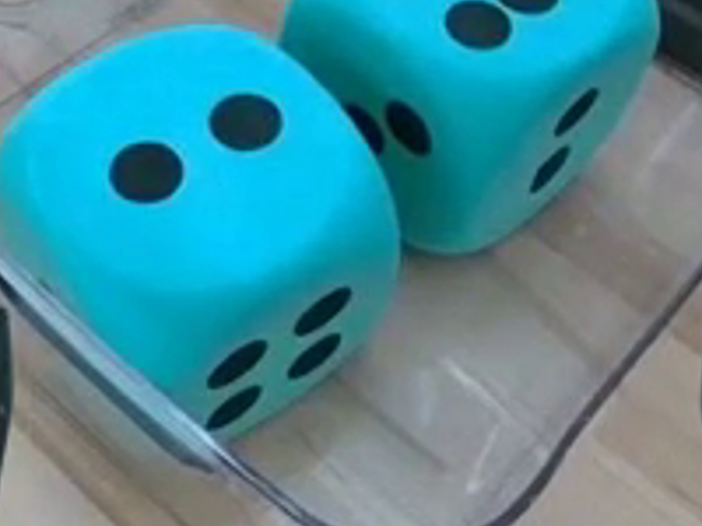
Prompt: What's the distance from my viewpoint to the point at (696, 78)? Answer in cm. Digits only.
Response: 40.9

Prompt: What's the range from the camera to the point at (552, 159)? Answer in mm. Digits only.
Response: 331

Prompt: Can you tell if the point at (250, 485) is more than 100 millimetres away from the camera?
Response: Yes.

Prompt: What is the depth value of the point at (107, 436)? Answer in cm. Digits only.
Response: 31.6

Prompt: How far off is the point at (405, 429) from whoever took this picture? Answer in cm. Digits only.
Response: 32.8

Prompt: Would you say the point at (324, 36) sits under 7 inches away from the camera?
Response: No.

